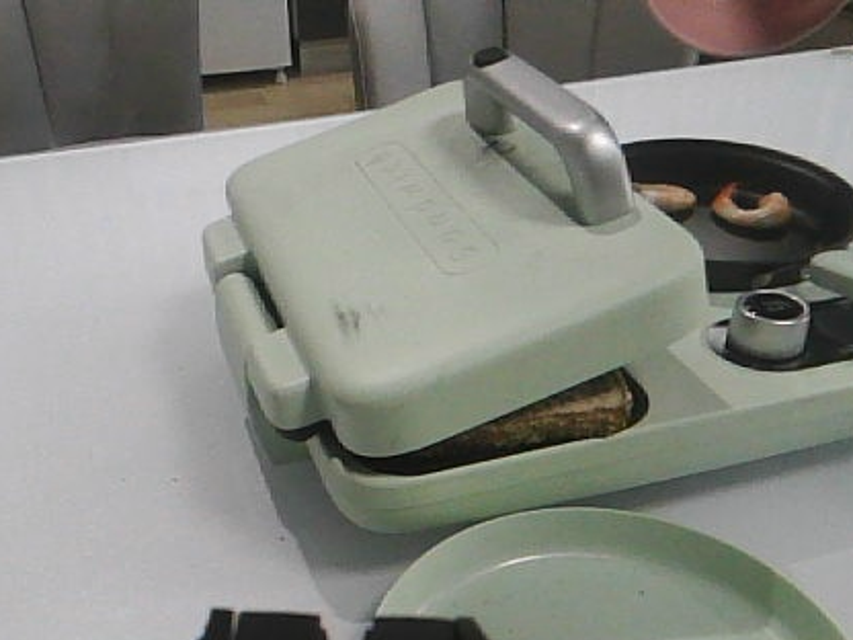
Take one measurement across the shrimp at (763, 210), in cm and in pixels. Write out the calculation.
Real span ~ 4.4 cm
Endpoints: (715, 200), (791, 216)
Apparent span = sqrt((791 - 715)**2 + (216 - 200)**2) = 78 px
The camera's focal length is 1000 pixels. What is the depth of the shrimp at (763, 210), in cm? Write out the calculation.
Depth = focal length * real span / apparent span = 1000 * 4.4 / 78 = 56.4 cm
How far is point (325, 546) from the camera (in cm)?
46.2
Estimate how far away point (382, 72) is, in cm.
128.2
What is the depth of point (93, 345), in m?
0.61
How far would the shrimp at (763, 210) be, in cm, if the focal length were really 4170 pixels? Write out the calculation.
Depth = focal length * real span / apparent span = 4170 * 4.4 / 78 = 235.2 cm
